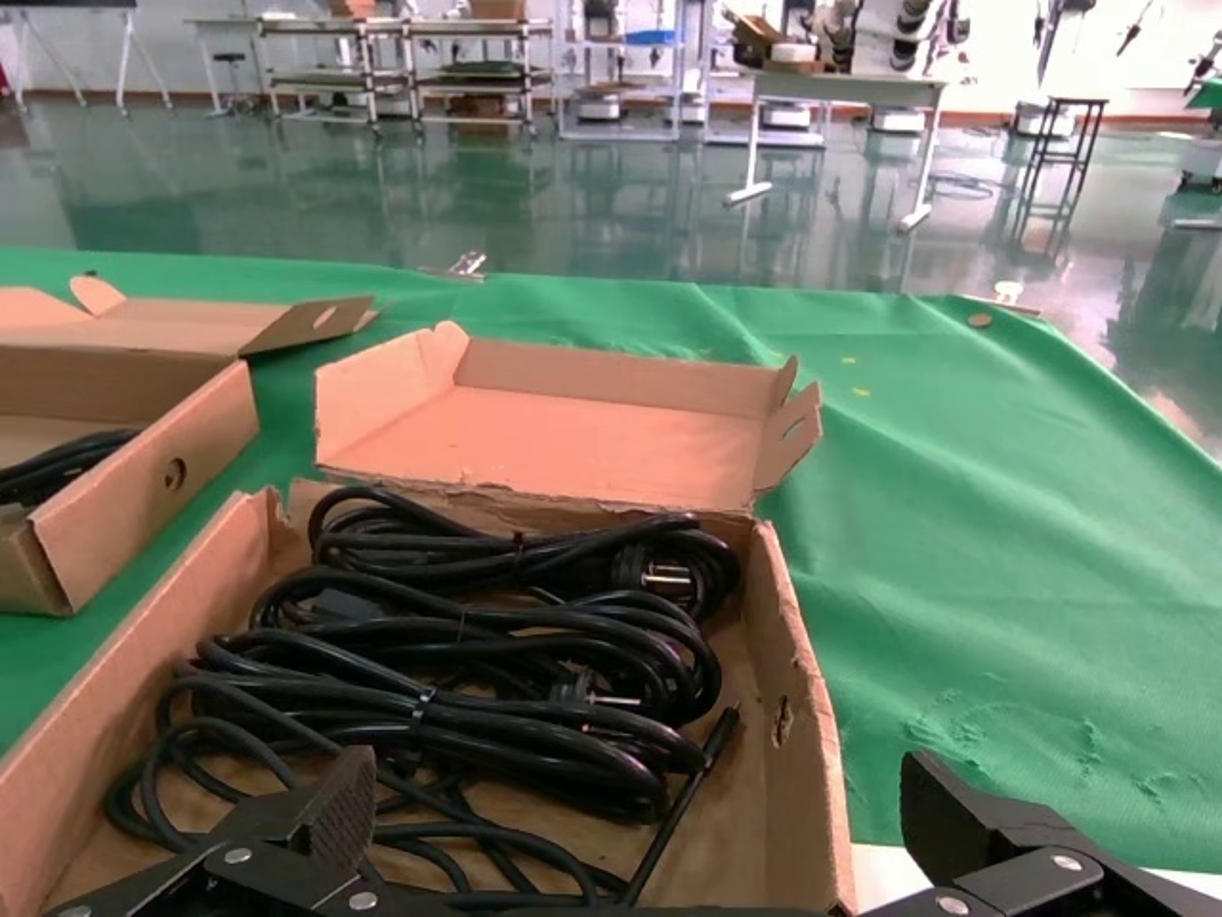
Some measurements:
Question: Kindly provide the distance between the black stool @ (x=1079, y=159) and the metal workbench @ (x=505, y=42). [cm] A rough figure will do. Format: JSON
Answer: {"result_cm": 346}

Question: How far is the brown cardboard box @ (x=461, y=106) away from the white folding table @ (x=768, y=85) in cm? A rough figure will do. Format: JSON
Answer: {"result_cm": 275}

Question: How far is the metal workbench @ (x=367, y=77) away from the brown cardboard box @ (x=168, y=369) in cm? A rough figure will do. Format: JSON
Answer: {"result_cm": 517}

